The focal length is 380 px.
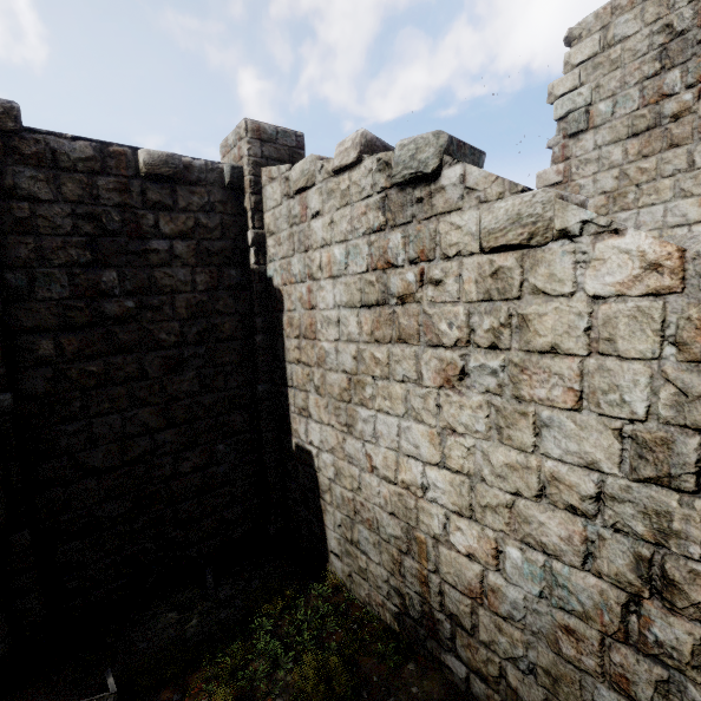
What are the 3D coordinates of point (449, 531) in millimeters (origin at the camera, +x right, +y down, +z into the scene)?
(1159, 2121, 4378)

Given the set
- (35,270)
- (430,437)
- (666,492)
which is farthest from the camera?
(35,270)

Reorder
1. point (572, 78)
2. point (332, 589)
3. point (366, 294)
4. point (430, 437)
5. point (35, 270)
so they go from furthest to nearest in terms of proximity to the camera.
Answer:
point (572, 78) > point (332, 589) > point (35, 270) > point (366, 294) > point (430, 437)

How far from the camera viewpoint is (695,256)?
2506 mm

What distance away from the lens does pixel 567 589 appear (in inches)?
133

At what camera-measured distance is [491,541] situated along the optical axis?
3.95 metres

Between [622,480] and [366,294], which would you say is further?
[366,294]

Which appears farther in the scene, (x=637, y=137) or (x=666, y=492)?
(x=637, y=137)

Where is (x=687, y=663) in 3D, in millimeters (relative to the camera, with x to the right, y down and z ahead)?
(2511, 2333, 2745)

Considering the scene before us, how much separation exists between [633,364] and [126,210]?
7.16 metres

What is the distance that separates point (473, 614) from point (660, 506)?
2.49m

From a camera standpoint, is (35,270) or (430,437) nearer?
(430,437)

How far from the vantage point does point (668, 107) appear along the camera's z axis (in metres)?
6.14

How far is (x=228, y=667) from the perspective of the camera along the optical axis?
5182mm

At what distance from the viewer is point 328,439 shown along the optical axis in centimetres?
623

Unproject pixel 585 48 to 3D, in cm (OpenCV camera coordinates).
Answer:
(444, -567, 709)

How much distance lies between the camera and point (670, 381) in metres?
2.67

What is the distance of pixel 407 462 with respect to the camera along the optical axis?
4802mm

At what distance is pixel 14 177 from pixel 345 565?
771 cm

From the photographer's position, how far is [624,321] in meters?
2.85

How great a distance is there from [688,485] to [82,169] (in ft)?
26.9

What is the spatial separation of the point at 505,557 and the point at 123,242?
23.0 ft

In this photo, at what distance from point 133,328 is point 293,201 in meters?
3.43
